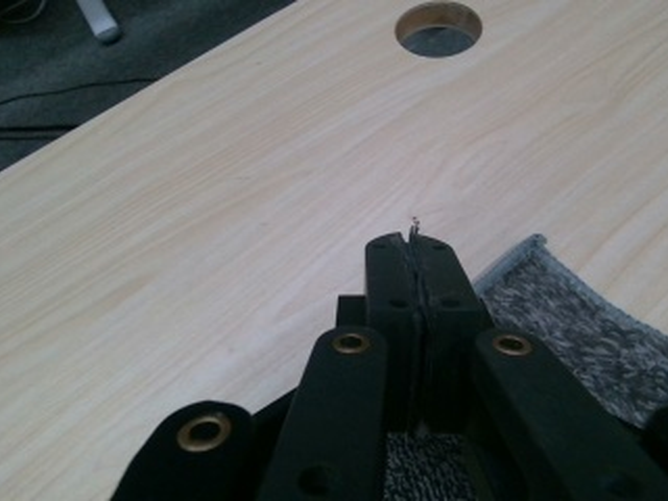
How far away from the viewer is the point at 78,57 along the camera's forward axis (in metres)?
1.430

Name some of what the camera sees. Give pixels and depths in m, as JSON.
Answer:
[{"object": "towel", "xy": [602, 335], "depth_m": 0.161}]

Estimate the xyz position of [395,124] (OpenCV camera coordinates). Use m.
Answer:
(0.032, -0.064, 0.229)

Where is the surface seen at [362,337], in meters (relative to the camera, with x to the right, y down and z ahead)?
(0.005, 0.014, 0.073)

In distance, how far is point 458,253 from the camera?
7.46 inches

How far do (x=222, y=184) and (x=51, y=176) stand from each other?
0.099 m

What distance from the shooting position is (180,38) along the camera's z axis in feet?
4.581

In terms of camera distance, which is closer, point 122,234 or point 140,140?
point 122,234

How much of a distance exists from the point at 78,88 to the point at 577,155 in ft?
4.908

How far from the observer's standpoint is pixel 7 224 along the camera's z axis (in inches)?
9.38

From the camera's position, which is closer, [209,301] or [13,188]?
[209,301]

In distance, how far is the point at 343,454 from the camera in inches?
2.04

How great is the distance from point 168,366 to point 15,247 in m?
0.109

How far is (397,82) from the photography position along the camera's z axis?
0.243 m

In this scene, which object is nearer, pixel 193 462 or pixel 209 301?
pixel 193 462

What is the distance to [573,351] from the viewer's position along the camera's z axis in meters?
0.160

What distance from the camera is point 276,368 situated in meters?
0.180

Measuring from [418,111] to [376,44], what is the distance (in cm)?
5.8
